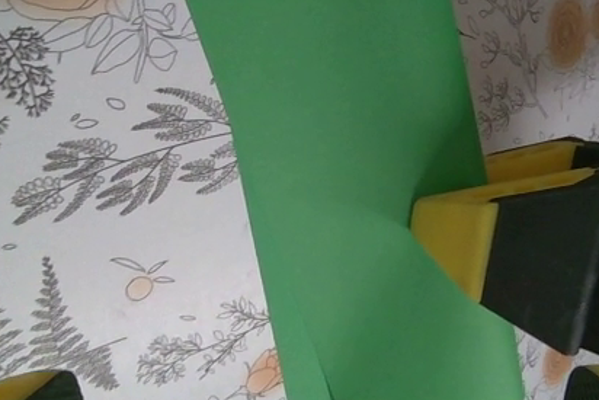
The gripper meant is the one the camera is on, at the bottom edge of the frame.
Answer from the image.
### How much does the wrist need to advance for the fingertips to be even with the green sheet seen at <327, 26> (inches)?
4.9

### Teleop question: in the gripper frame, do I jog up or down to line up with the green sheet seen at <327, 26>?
up

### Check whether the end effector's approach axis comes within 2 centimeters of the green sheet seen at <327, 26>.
No.

